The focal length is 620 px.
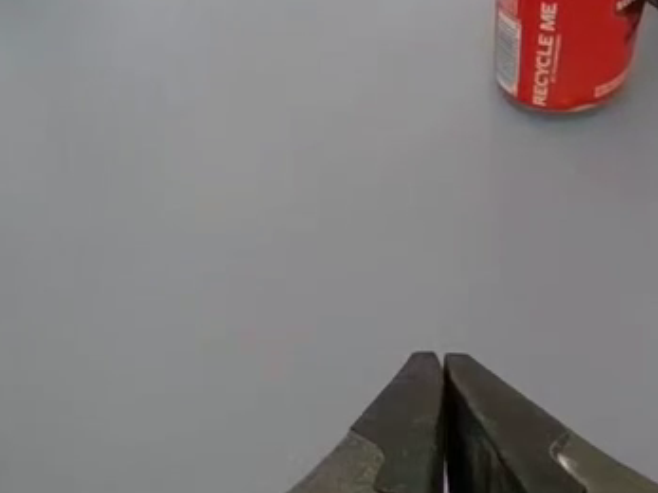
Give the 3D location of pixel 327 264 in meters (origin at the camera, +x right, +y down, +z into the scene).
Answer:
(0.000, 0.008, 0.268)

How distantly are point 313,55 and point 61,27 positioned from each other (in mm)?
180

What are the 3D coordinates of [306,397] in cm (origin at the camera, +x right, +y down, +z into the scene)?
(-0.8, 5.7, 23.3)

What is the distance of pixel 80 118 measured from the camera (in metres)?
0.36

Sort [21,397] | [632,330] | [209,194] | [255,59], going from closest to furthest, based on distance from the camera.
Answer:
[632,330] → [21,397] → [209,194] → [255,59]

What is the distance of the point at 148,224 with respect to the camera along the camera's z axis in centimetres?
30.2

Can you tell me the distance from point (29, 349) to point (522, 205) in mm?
223

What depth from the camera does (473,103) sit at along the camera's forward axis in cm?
31.1

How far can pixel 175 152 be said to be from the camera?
32.9cm

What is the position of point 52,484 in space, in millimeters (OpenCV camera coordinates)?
(-102, 88, 232)

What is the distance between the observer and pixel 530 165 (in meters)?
0.28

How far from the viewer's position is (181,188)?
0.31 meters

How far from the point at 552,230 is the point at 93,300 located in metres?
0.20

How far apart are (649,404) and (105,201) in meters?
0.26

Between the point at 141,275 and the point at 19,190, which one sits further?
the point at 19,190

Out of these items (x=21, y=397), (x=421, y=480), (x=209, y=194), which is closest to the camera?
(x=421, y=480)

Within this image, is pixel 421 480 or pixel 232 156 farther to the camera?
pixel 232 156

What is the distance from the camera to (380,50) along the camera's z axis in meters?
0.35

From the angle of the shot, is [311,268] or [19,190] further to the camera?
[19,190]

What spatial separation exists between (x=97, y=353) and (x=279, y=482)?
3.94 inches

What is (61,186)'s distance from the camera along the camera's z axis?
329 mm

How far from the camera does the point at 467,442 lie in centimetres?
8.0

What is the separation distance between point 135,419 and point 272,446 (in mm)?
57
